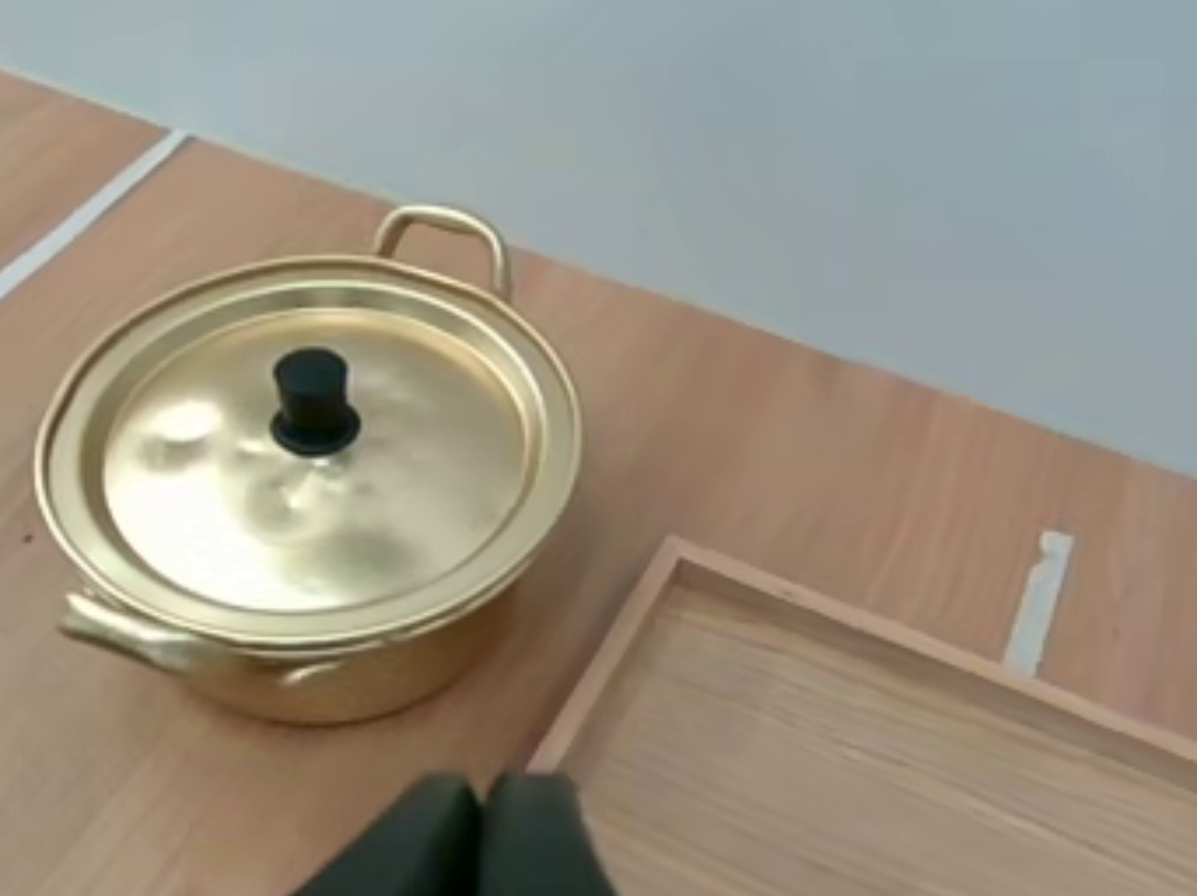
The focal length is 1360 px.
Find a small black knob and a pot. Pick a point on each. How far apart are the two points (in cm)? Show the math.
Small black knob: at (316, 400), depth ≈ 40.7 cm
Pot: at (309, 631), depth ≈ 37.7 cm
Difference across the image ≈ 6.6 cm
Depth difference = 40.7 - 37.7 = 3.0 cm
Distance = sqrt(difference across the image^2 + depth difference^2) = sqrt(6.6^2 + 3.0^2) = 7.2 cm
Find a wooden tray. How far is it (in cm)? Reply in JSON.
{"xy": [1023, 887], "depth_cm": 40.9}
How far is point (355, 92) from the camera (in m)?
0.600
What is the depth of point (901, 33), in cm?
47.6
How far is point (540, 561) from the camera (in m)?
0.495
